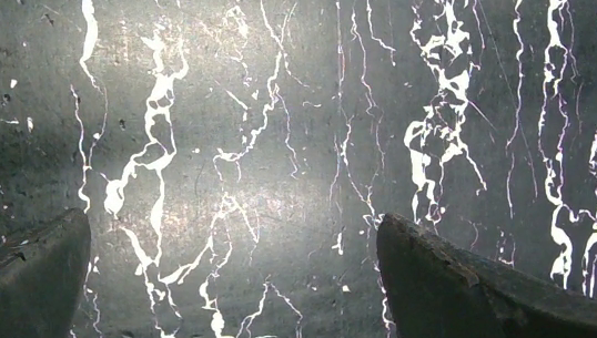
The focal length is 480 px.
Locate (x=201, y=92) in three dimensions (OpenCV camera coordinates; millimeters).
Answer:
(-61, -48, 293)

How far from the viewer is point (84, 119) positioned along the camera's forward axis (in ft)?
0.87

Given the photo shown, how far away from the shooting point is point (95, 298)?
0.28m

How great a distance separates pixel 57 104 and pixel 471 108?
11.63 inches

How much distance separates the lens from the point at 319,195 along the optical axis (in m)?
0.34

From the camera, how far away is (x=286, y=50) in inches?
12.34

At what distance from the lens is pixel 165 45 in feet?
0.92

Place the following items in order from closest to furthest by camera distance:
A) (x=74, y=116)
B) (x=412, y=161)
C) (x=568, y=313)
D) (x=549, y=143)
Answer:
(x=568, y=313), (x=74, y=116), (x=412, y=161), (x=549, y=143)

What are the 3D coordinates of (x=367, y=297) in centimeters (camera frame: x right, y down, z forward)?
(5.1, 9.6, 36.8)

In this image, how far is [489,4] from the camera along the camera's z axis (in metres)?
0.38

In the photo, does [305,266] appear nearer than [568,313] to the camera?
No

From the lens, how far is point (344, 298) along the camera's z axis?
359 millimetres

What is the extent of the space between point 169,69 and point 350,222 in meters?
0.17

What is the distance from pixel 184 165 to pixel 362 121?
129 mm

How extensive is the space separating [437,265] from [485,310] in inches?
0.79

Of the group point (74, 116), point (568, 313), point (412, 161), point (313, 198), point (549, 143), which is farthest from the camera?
point (549, 143)

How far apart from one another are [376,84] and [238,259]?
0.509 feet

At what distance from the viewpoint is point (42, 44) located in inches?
9.89

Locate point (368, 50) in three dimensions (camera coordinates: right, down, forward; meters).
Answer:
(0.048, -0.082, 0.339)

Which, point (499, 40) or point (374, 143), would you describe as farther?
point (499, 40)

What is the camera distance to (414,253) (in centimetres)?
12.1

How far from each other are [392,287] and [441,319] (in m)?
0.03

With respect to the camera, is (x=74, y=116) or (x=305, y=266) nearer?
(x=74, y=116)
